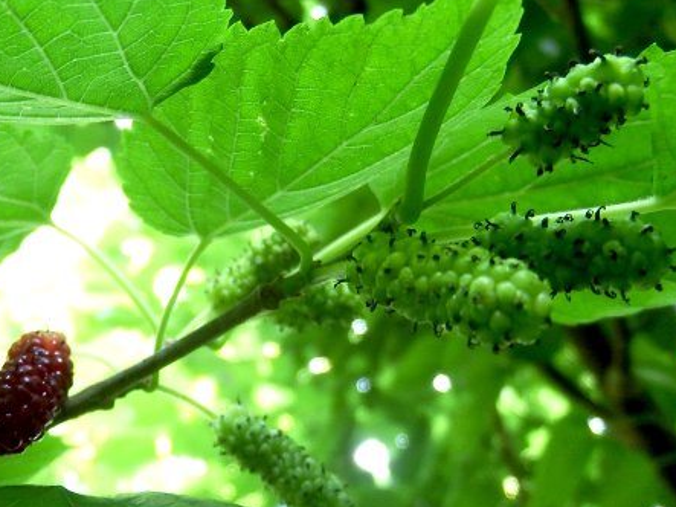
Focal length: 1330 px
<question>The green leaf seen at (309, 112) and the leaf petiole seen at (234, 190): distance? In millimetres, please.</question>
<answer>~15 mm</answer>
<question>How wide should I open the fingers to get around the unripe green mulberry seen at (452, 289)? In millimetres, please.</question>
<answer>~11 mm</answer>
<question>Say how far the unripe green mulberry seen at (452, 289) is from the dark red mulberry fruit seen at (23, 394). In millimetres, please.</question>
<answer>~65 mm</answer>
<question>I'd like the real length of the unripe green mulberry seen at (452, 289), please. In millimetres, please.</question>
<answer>~25 mm</answer>
